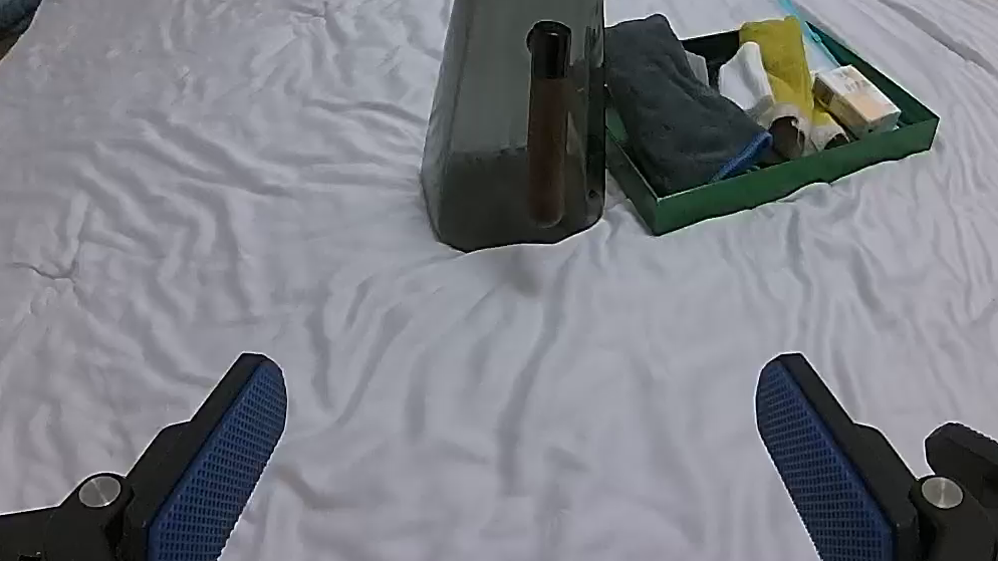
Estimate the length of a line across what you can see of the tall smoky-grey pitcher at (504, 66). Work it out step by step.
Physical size ≈ 10.7 cm
Edge pixels: (440, 65), (603, 68)
Apparent size = √((603 − 440)² + (68 − 65)²) = 163 px
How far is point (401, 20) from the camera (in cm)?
74.0
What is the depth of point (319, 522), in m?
0.286
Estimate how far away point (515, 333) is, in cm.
37.3
